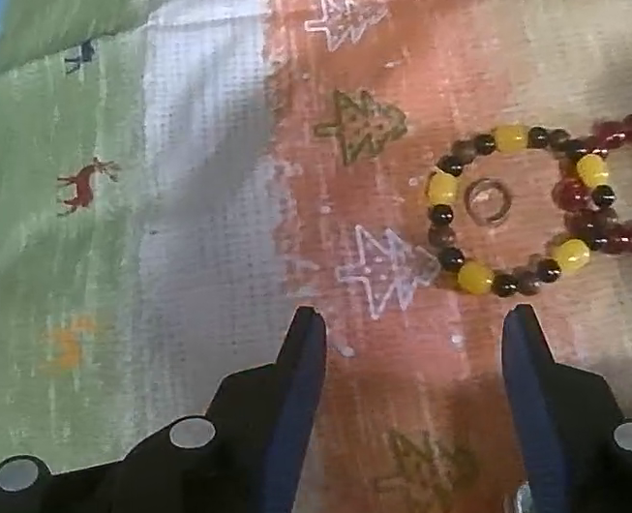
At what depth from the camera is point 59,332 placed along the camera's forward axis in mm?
248

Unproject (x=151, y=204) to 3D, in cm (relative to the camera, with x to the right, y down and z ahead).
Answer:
(-7.5, -2.2, 26.2)

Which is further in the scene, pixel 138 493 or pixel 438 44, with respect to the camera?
pixel 438 44

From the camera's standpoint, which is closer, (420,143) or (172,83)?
(420,143)

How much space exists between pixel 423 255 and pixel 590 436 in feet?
0.522

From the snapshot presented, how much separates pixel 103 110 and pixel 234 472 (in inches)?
9.80

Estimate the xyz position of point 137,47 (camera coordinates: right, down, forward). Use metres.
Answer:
(-0.098, -0.107, 0.293)

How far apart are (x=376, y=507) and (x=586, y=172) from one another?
0.509ft

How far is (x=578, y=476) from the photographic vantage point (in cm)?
7.2

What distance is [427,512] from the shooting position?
199 mm

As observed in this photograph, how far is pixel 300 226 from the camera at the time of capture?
0.801 ft

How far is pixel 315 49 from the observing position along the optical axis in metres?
0.277

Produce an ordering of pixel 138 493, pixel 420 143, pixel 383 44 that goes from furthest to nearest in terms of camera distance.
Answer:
1. pixel 383 44
2. pixel 420 143
3. pixel 138 493

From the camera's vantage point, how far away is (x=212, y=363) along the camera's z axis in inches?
9.03

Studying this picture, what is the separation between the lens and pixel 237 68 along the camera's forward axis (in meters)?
0.279

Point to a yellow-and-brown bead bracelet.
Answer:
(503,224)

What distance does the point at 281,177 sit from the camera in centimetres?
25.4

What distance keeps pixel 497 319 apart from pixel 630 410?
6.5 centimetres
